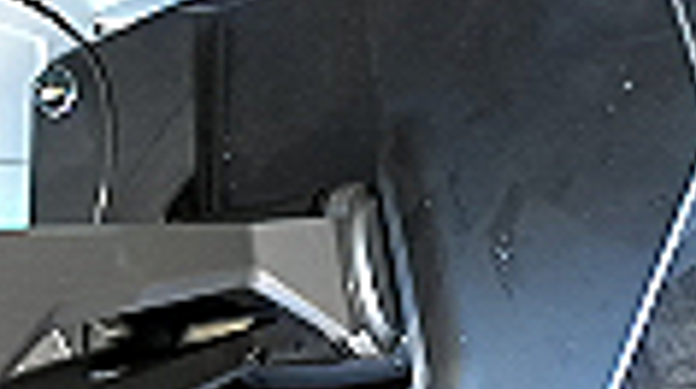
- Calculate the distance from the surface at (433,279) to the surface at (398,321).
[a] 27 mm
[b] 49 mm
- b
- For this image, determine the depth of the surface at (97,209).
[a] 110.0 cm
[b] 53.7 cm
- b
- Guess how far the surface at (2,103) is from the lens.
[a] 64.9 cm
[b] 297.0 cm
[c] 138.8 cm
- a
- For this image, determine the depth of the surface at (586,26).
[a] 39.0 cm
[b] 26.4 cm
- a
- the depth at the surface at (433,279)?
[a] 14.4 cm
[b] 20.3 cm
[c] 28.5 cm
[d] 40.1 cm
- d
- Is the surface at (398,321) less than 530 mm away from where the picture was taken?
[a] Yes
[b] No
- a
